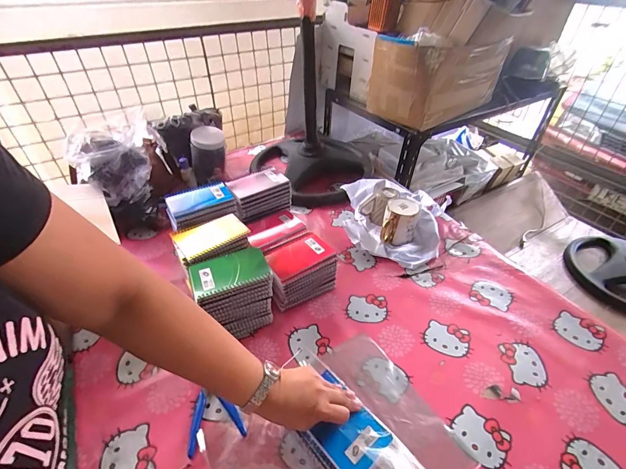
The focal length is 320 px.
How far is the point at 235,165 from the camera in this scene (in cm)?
112.8

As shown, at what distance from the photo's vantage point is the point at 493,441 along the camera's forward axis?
48.5 centimetres

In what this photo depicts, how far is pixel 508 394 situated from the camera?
53.6cm

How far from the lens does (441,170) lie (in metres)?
1.179

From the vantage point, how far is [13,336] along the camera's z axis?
0.224 m

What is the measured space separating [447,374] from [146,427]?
49.7 cm

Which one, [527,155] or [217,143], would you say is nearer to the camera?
[217,143]

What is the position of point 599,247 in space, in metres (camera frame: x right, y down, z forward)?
(1.146, 0.050, 1.293)

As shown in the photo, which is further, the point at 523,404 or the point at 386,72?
the point at 386,72

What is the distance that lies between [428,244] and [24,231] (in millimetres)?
743

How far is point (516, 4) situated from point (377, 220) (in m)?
0.707

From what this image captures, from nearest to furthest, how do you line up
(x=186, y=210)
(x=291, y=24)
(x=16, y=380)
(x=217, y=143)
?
(x=16, y=380) → (x=186, y=210) → (x=217, y=143) → (x=291, y=24)

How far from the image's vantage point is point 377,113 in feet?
3.446

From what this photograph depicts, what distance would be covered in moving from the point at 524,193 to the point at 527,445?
126.3cm

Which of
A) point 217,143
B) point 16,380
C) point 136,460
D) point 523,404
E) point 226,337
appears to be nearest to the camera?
point 16,380

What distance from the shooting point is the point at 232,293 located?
542 millimetres

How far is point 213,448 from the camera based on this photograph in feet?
1.592

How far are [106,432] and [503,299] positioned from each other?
0.759 metres

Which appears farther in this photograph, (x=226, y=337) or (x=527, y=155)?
(x=527, y=155)

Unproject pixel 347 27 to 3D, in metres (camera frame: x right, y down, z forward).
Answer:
(0.105, -0.634, 0.990)

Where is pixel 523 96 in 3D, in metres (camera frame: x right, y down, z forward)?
(0.812, -0.530, 1.243)

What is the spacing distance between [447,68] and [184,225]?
0.787 m

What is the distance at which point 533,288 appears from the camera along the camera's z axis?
699mm
